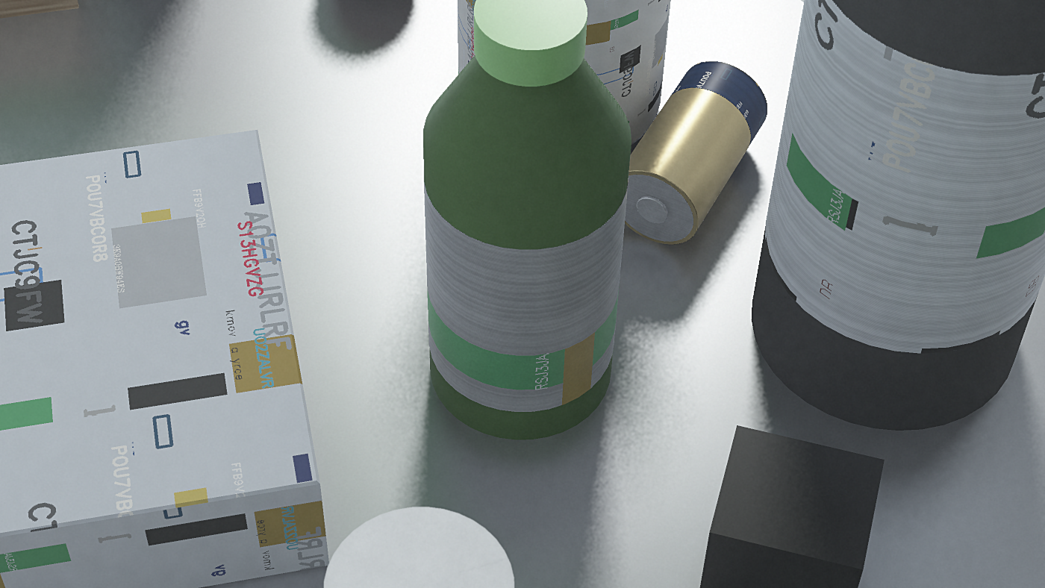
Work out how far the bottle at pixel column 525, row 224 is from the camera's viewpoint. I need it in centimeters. about 52.1 centimetres
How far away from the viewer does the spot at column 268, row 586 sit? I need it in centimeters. about 56.4 centimetres
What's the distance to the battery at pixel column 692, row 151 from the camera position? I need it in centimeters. about 63.8 centimetres
